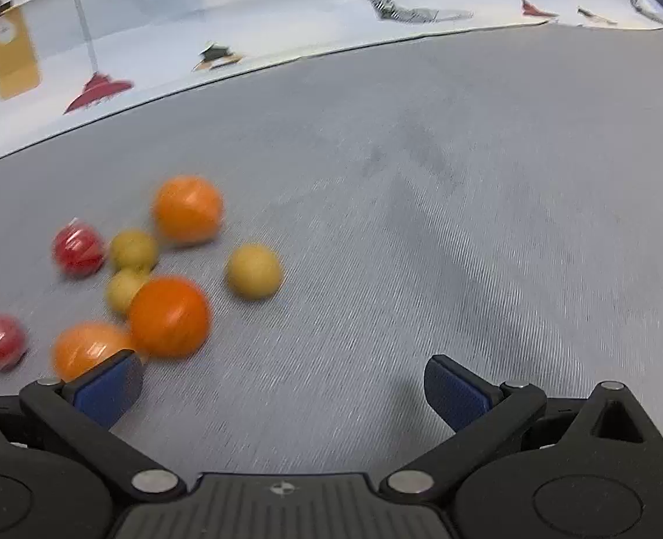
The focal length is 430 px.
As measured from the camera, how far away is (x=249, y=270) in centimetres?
19.0

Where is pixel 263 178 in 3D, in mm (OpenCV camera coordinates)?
(-41, -56, 261)

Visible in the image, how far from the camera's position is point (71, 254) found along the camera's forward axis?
206mm

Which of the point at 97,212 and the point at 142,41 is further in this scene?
the point at 142,41

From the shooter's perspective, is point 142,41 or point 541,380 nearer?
point 541,380

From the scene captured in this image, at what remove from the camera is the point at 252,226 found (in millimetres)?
232

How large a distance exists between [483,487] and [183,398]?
0.14 meters

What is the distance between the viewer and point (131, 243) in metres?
0.21

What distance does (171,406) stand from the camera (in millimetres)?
161

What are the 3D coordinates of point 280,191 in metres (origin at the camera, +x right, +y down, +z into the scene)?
(-0.030, -0.045, 0.250)

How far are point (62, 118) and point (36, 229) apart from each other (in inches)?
7.29

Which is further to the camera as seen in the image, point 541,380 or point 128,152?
point 128,152

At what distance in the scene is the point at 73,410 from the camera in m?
0.07

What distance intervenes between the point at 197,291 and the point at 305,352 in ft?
0.17

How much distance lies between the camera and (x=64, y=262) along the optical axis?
0.21 meters

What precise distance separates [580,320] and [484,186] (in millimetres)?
103

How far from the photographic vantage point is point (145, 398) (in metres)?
0.16

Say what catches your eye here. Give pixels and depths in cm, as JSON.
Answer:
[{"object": "orange fruit", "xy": [89, 347], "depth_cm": 15.5}]
